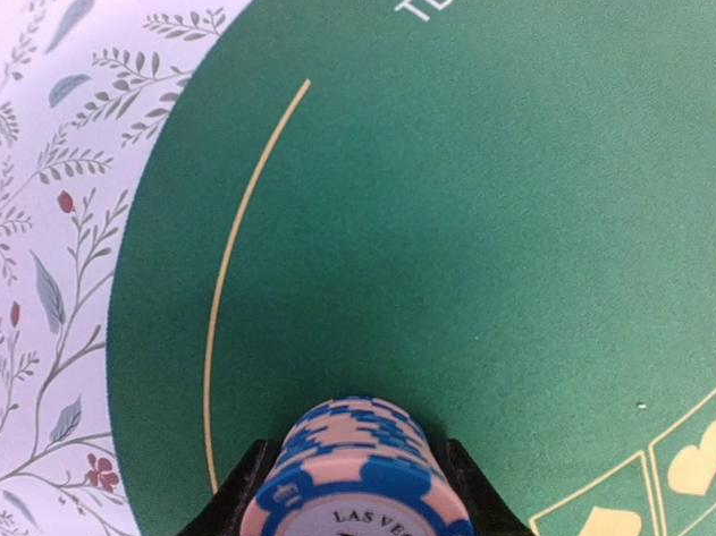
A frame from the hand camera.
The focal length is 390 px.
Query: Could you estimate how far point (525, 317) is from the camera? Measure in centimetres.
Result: It's about 9.5cm away.
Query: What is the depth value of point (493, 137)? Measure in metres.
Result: Its depth is about 0.097m.
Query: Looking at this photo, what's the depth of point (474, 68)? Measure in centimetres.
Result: The camera is 9.8cm from point (474, 68).
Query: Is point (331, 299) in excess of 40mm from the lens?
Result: Yes
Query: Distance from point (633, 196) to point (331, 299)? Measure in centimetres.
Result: It comes to 9.3cm.
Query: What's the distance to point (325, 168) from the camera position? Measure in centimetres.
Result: The camera is 9.9cm from point (325, 168).
